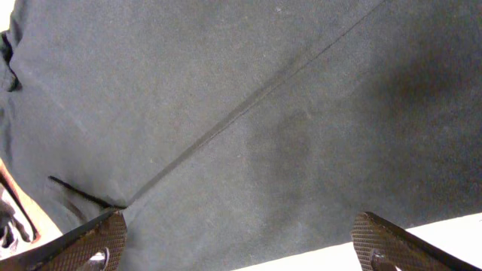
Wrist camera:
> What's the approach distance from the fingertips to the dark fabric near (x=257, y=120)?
92 mm
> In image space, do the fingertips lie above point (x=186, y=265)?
Yes
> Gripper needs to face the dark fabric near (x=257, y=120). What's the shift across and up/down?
Right 13 mm, then up 8 mm
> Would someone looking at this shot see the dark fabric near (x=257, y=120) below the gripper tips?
No
